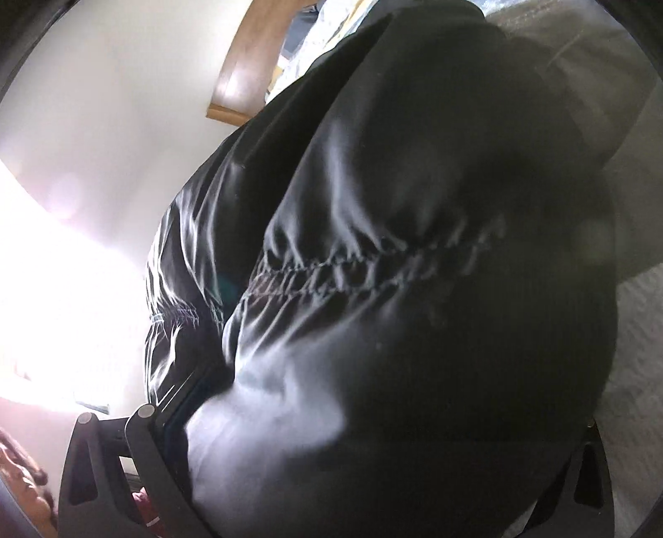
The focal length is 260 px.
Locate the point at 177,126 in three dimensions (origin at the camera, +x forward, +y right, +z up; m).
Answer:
(1.497, -1.191, 1.121)

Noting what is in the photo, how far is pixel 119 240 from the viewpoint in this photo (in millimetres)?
1280

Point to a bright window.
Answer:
(52,290)

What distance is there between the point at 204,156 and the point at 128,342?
1.539 meters

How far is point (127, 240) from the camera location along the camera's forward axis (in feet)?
4.323

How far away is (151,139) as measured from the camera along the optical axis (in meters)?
1.549

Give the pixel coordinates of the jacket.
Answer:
[414,270]

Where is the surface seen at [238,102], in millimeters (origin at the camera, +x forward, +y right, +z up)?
(1364, -619, 1118)

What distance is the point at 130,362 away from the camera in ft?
3.688

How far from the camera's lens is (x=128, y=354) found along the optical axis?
3.720 feet

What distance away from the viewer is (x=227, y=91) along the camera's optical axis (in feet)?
4.211

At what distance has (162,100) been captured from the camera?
1258 mm

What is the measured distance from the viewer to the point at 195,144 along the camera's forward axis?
1.695 meters
